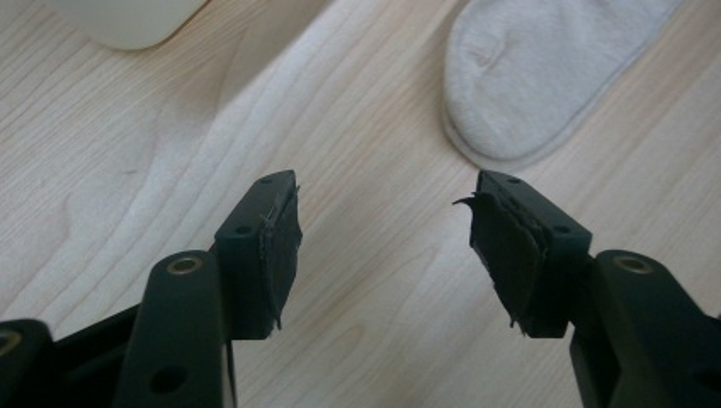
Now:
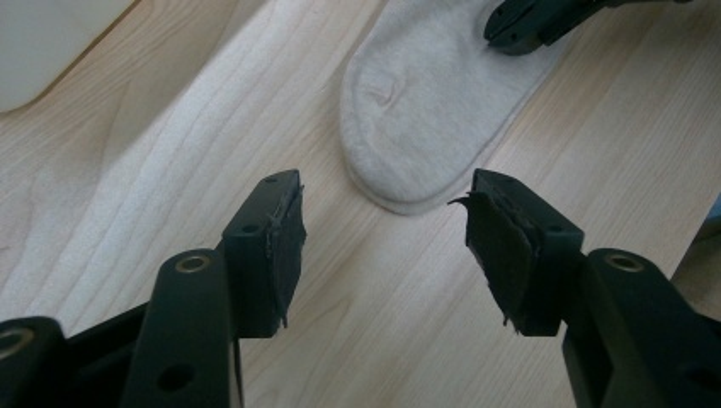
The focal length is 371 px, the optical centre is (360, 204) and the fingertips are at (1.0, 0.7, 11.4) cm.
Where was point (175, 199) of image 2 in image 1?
[282, 140]
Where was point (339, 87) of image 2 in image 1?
[442, 44]
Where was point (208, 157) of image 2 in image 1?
[313, 103]
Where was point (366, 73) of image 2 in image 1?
[469, 33]
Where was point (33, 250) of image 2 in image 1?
[155, 176]
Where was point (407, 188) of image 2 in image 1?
[503, 144]
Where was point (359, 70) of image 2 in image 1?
[464, 29]
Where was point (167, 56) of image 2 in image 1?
[281, 8]
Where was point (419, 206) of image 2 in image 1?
[509, 165]
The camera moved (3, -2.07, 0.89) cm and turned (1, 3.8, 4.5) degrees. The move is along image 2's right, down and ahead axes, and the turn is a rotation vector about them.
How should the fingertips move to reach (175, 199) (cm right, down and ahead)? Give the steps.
Same point in image 1: (282, 140)
Lens distortion: small
Without the rotation = (282, 140) rotated by (-1, -3.8, -4.5) degrees = (252, 153)
Shift in x = 252 - 175 = 77 px
Pixels from centre = 252 - 360 = -108 px
Depth = (focal length * move right - pixels from centre * move ahead) / shift = (371 * 3 - (-108) * 0.89) / 77 = (1113 - (-96.12)) / 77 = 1209.12 / 77 = 15.7 cm
Right of the camera = (x - centre x) * depth / focal length = (175 - 360) * 15.7 / 371 = -7.8 cm
Down from the camera = (y - centre y) * depth / focal length = (199 - 204) * 15.7 / 371 = -0.2 cm
From the fingertips = (right, down, depth) - fingertips = (-7.8, -0.2, 15.7) - (1.0, 0.7, 11.4) = (-8.8, -0.9, 4.3) cm
Would the fingertips close on that exact spot? no
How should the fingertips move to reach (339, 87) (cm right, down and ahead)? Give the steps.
Same point in image 1: (442, 44)
Lens distortion: small
Without the rotation = (442, 44) rotated by (-1, -3.8, -4.5) degrees = (404, 48)
Shift in x = 404 - 339 = 65 px
Pixels from centre = 404 - 360 = 44 px
Depth = (focal length * move right - pixels from centre * move ahead) / shift = (371 * 3 - 44 * 0.89) / 65 = (1113 - 39.16) / 65 = 1073.84 / 65 = 16.5 cm
Right of the camera = (x - centre x) * depth / focal length = (339 - 360) * 16.5 / 371 = -0.9 cm
Down from the camera = (y - centre y) * depth / focal length = (87 - 204) * 16.5 / 371 = -5.2 cm
From the fingertips = (right, down, depth) - fingertips = (-0.9, -5.2, 16.5) - (1.0, 0.7, 11.4) = (-1.9, -5.9, 5.1) cm
Would the fingertips close on that exact spot? no
